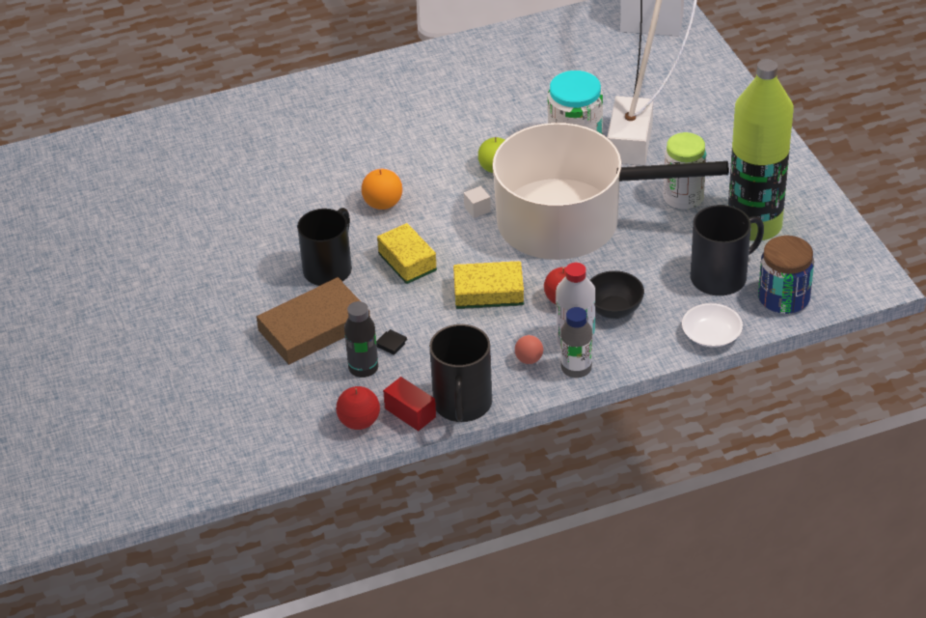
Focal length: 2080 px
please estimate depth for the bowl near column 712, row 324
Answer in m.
approx. 3.13 meters
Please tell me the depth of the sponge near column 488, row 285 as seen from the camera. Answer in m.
approx. 3.17 meters
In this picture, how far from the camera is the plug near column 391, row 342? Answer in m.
approx. 3.12 meters
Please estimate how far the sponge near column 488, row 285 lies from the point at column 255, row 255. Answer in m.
approx. 0.39 meters
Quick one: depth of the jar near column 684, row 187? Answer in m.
approx. 3.29 meters
